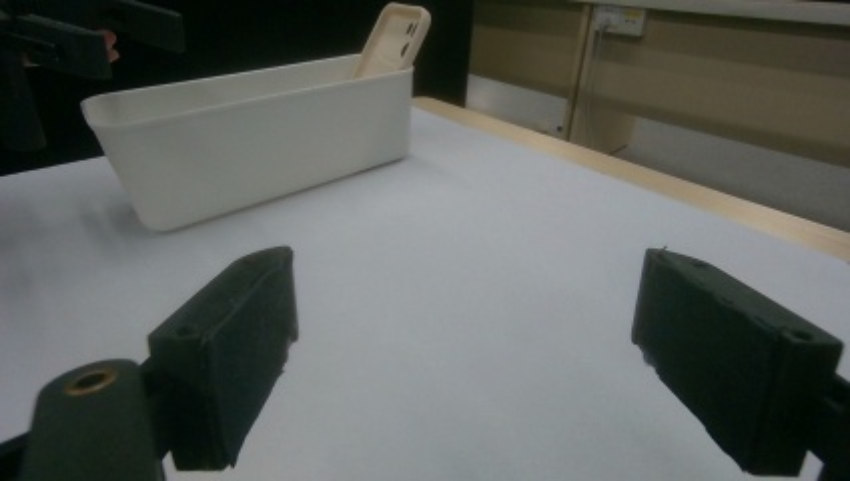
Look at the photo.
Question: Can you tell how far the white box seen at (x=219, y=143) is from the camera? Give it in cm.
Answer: 34cm

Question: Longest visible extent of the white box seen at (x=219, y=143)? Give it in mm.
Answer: 253mm

